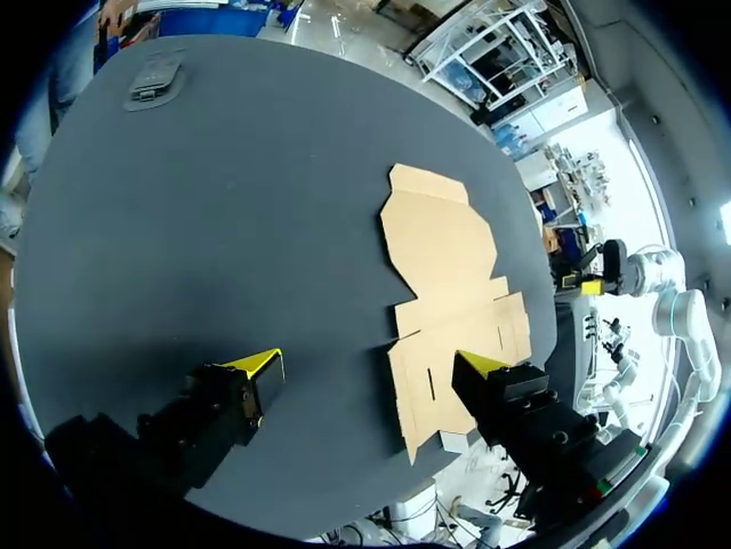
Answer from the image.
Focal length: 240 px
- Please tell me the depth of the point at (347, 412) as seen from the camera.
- 19.9 centimeters
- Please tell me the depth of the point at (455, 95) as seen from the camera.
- 265.8 centimeters
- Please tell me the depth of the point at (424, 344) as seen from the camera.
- 26.6 centimeters
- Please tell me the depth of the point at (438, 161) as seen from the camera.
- 38.0 centimeters
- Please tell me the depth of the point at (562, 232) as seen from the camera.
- 306.4 centimeters
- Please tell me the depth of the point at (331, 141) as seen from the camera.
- 26.2 centimeters
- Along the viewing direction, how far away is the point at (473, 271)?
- 35.4 centimeters
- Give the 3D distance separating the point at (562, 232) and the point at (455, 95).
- 279.8 centimeters
